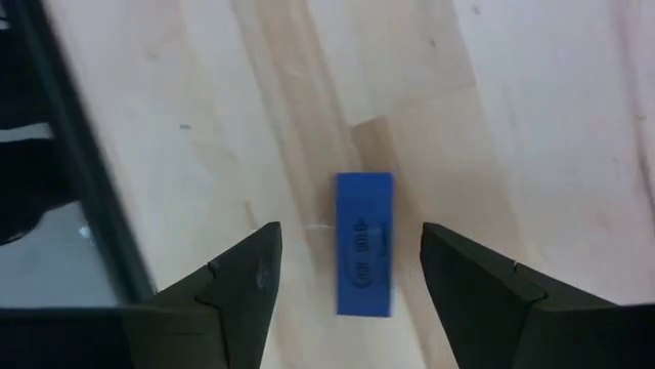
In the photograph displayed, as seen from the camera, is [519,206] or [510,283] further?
[519,206]

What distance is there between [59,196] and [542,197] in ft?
0.58

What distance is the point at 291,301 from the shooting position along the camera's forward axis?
12.3 cm

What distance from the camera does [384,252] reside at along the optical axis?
104 mm

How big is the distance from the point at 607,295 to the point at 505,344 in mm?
66

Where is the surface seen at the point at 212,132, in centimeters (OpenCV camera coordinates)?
(-4.1, -1.7, 11.9)

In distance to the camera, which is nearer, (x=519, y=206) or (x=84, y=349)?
(x=84, y=349)

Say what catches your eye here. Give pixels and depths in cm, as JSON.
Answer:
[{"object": "blue eraser", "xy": [365, 257], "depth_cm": 10.5}]

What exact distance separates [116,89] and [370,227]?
10.6 cm

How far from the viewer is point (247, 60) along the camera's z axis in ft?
0.37

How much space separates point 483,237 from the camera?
109 mm

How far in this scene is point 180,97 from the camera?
0.12 meters

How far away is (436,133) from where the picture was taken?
0.11m

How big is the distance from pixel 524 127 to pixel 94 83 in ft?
0.50

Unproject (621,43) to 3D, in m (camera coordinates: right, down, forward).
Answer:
(0.086, -0.040, 0.096)

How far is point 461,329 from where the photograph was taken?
82 millimetres

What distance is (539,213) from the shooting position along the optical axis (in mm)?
105

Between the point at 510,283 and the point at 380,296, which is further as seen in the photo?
the point at 380,296
